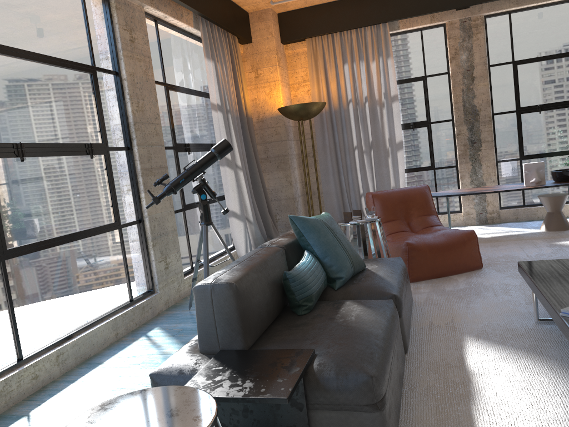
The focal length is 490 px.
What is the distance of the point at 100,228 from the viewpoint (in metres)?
3.72

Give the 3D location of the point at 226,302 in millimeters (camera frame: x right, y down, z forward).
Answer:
(-247, 377, 2095)

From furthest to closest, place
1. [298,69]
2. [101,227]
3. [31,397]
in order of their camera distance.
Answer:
[298,69], [101,227], [31,397]

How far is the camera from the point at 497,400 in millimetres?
2167

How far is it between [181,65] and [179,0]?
708 mm

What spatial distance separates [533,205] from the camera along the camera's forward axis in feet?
21.3

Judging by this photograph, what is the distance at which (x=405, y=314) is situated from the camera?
2923 mm

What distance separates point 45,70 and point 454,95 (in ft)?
16.6

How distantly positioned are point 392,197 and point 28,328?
3277 millimetres

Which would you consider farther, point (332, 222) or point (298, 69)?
point (298, 69)

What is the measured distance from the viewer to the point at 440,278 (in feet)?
13.8

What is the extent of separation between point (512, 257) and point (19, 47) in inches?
171

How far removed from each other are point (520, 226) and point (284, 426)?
206 inches

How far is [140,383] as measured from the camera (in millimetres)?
2838

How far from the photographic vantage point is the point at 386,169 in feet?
21.7

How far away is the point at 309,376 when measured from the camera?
185cm

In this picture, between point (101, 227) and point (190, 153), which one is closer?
point (101, 227)

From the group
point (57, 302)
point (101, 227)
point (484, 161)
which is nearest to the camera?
point (57, 302)

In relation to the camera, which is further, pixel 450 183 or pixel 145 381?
pixel 450 183

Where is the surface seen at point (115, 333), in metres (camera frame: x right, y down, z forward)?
(-1.26, 0.90, 3.67)

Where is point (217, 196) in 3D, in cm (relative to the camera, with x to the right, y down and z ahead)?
(-79, -20, 581)

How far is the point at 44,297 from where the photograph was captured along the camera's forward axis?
3140 mm

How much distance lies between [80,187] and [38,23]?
1.13 meters
